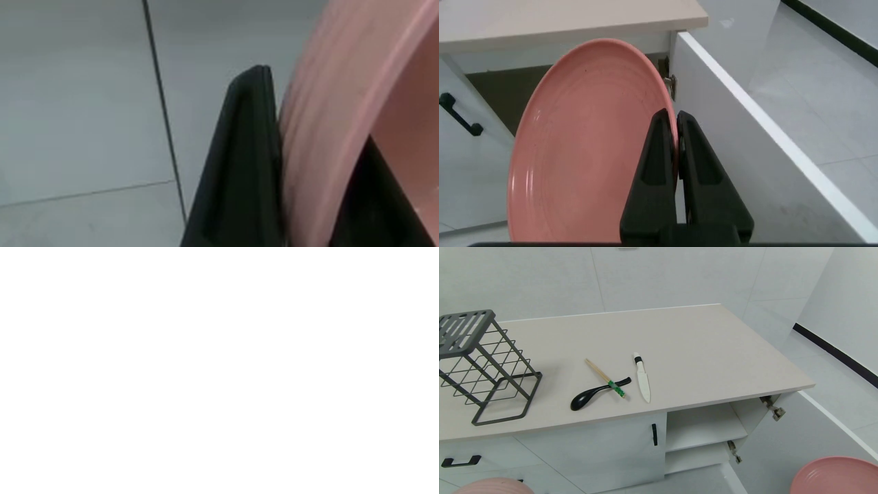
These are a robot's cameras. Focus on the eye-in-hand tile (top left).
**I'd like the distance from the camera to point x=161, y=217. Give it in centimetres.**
~44.2 centimetres

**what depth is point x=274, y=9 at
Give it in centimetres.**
~27.9 centimetres

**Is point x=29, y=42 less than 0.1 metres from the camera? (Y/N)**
N

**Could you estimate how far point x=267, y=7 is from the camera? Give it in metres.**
~0.277 metres

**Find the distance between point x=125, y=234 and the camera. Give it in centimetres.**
~45.7 centimetres

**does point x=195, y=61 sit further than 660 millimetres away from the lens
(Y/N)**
N

